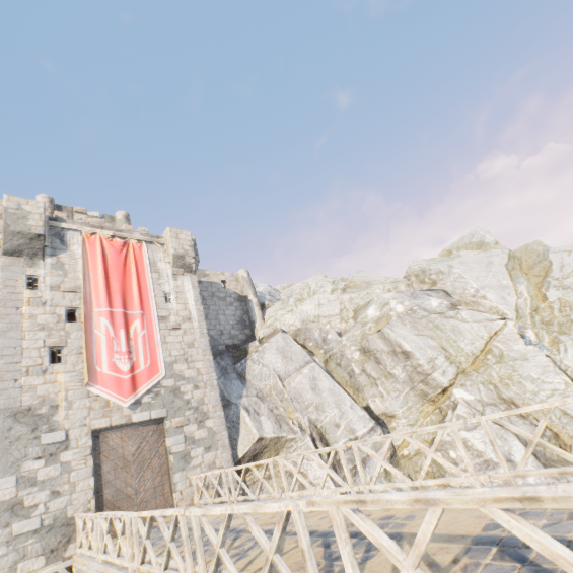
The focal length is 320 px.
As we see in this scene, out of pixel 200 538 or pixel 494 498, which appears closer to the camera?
pixel 494 498

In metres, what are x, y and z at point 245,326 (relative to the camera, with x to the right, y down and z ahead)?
(-3.09, 3.06, 24.27)

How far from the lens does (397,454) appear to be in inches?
683

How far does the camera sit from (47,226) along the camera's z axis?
1535 cm

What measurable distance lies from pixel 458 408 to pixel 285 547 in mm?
14132

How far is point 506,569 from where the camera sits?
3.40 meters

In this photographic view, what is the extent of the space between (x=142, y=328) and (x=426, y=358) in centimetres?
1587

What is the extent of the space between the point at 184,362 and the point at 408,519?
13.3 m

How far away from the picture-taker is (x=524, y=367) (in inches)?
673

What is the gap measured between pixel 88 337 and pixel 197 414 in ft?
20.2

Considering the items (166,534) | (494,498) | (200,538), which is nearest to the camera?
(494,498)

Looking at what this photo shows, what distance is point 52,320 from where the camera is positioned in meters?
13.6

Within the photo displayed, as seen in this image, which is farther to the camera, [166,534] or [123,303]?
[123,303]

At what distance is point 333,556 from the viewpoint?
4.90 m

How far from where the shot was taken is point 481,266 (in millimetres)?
23030

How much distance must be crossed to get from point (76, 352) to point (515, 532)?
1571 cm

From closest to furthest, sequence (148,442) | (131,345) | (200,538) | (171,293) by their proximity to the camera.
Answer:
1. (200,538)
2. (148,442)
3. (131,345)
4. (171,293)

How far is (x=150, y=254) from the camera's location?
1843 cm

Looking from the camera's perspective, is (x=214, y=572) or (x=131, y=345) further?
(x=131, y=345)

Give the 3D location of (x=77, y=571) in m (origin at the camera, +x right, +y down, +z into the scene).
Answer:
(-6.87, 9.38, 10.10)

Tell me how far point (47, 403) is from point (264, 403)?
1060 centimetres

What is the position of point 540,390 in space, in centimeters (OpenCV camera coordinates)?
(1263, 527, 1622)

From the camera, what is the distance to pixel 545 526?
4032 mm
